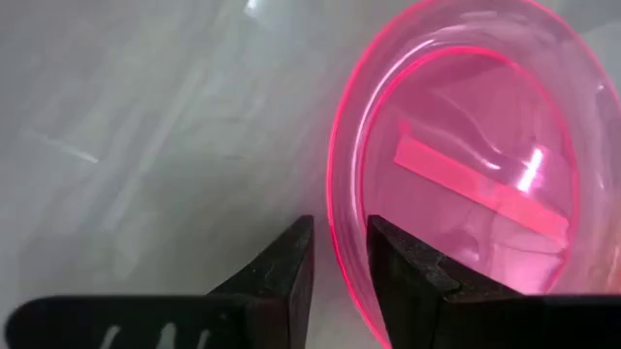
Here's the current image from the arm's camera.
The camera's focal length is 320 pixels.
1. Let me know the depth of the pink plate seen at (466, 166). I need it in millimetres. Digits only.
129
2. To get my fingers lined up with the pink plate seen at (466, 166), which way and how far do I move sideways? I need it in millimetres. Digits only. Positive means right.
+53
